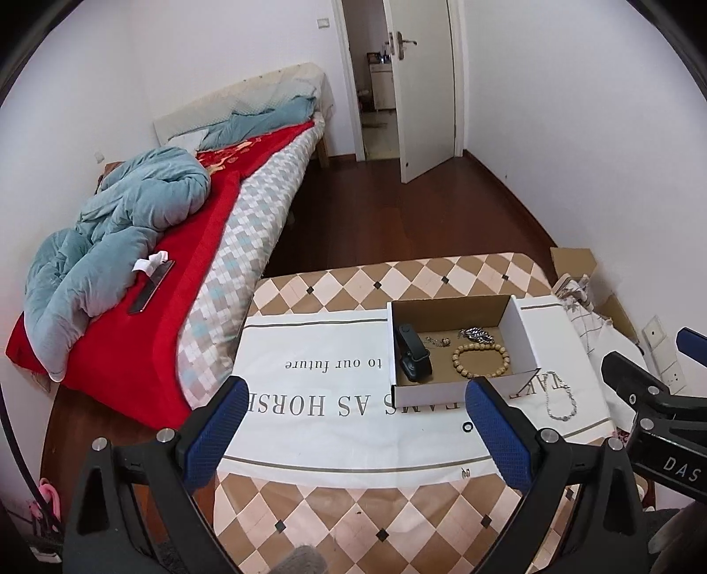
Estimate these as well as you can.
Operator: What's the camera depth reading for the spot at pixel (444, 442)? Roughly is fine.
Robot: 29 centimeters.
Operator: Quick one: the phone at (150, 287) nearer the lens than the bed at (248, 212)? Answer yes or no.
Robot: Yes.
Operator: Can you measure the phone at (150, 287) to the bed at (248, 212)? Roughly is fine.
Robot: 35 centimeters.
